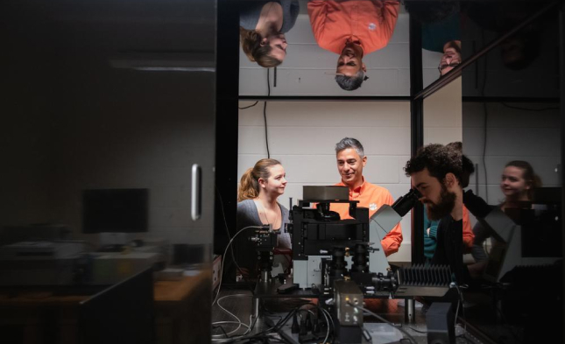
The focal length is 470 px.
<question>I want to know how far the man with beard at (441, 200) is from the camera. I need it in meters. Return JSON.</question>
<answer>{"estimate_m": 1.841}</answer>
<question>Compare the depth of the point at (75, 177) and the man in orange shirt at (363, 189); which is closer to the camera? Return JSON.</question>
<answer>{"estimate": "point at (75, 177)"}</answer>
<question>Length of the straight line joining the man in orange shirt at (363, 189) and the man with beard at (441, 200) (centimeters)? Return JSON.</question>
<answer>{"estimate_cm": 37.7}</answer>
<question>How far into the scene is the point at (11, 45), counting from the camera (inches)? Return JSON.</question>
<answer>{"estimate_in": 44.2}</answer>
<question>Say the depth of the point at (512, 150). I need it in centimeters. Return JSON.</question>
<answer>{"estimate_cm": 132.0}</answer>
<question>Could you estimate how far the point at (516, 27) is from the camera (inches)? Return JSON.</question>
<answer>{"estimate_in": 49.8}</answer>
